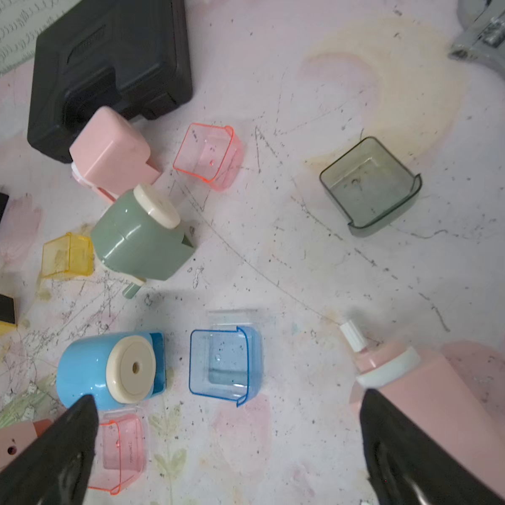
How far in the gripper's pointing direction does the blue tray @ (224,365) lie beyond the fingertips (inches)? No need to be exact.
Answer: 5 inches.
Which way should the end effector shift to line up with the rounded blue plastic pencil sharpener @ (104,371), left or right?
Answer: Left.
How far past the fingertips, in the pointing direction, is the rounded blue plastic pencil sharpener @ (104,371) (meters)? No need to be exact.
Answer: 0.09 meters.
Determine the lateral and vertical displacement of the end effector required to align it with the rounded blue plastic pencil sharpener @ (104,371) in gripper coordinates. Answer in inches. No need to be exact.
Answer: Left 4 inches, down 4 inches.
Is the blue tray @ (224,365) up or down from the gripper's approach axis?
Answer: Down.
